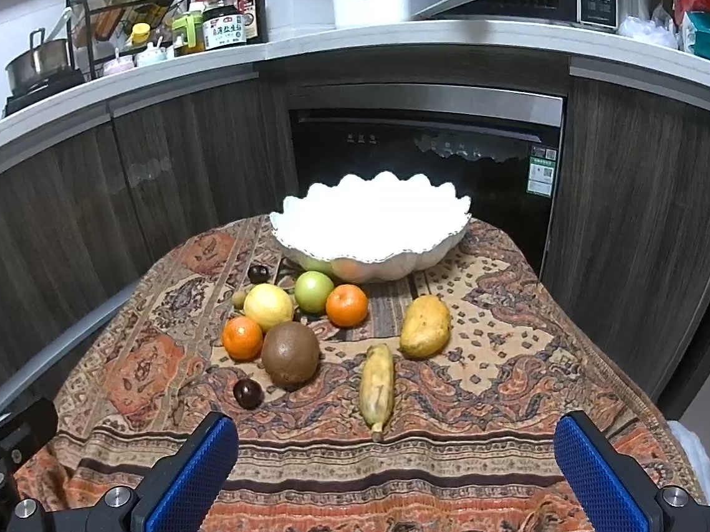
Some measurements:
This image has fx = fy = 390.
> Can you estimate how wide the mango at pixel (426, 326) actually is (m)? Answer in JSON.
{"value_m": 0.050}
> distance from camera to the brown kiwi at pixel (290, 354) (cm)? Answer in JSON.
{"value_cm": 34.4}
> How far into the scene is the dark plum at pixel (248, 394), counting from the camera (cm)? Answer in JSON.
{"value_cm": 33.1}
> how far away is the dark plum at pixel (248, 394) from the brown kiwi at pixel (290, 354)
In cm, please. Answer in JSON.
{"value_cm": 5.5}
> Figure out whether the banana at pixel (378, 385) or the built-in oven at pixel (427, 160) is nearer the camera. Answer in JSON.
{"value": "banana"}
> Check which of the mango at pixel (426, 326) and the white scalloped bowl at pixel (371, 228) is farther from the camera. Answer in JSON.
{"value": "white scalloped bowl"}
